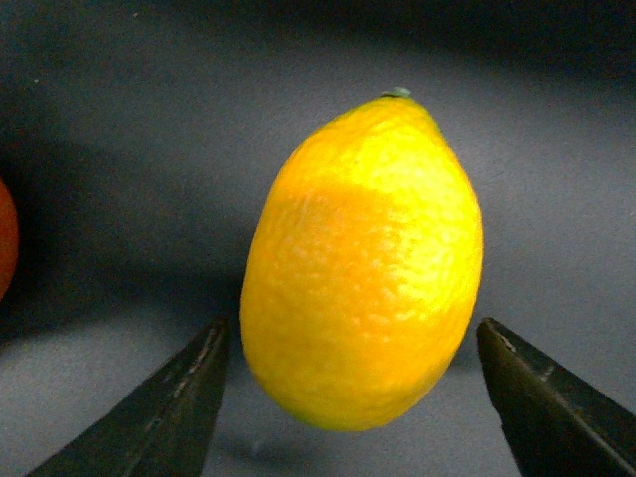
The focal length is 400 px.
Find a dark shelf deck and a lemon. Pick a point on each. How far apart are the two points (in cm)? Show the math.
Dark shelf deck: pixel (120, 149), depth: about 13.3 cm
Lemon: pixel (363, 262), depth: about 7.1 cm
Gap in the image plane: about 8.3 cm
Depth gap = 13.3 - 7.1 = 6.2 cm
Distance = sqrt(gap in the image plane^2 + depth gap^2) = sqrt(8.3^2 + 6.2^2) = 10.4 cm
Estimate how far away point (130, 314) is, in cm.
13.4
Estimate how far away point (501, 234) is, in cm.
13.6
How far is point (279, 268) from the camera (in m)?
0.076
